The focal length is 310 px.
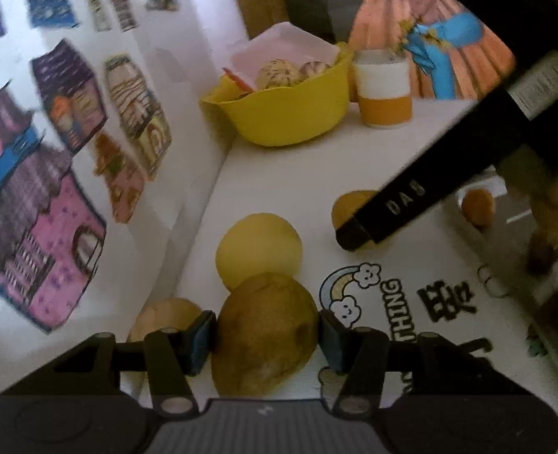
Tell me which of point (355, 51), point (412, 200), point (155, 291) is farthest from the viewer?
point (355, 51)

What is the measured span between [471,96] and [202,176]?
0.759 meters

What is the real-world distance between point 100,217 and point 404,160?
29.8cm

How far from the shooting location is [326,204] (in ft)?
0.921

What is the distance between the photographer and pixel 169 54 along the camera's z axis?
295mm

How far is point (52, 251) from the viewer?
0.116 metres

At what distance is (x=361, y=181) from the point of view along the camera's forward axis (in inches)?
11.68

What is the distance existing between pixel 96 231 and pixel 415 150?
0.329 m

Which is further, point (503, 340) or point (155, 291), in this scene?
point (155, 291)

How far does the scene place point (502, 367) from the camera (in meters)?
0.120

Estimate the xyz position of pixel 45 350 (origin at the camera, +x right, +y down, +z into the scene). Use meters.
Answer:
(-0.107, 0.055, 0.100)

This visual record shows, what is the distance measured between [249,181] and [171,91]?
0.138m

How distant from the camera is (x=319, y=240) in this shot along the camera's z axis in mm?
244

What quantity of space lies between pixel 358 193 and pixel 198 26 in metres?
0.399

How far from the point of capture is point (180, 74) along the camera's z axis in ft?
1.051

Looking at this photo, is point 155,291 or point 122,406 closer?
point 122,406

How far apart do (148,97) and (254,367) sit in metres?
0.232

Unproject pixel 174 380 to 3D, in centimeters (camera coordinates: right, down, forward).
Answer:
(-2.7, 4.0, 6.8)

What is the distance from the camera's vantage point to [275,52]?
1.151 feet

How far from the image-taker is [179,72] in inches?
12.53

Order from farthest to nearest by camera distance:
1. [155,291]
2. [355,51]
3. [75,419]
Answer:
[355,51]
[155,291]
[75,419]

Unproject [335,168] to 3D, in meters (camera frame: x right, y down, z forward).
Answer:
(0.062, -0.065, 0.329)

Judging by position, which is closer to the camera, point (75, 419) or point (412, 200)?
point (75, 419)
